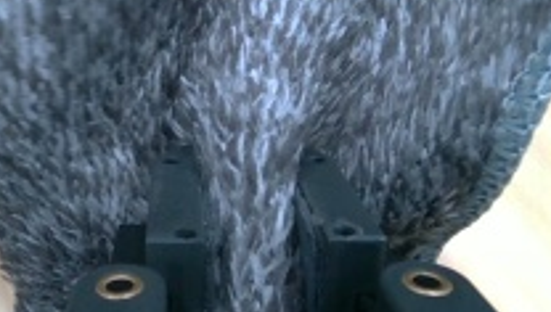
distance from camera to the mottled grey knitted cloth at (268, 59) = 96 millimetres
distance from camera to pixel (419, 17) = 106 millimetres
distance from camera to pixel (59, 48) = 89 millimetres
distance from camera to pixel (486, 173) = 113 millimetres
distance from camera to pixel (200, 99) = 97 millimetres
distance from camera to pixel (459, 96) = 110 millimetres
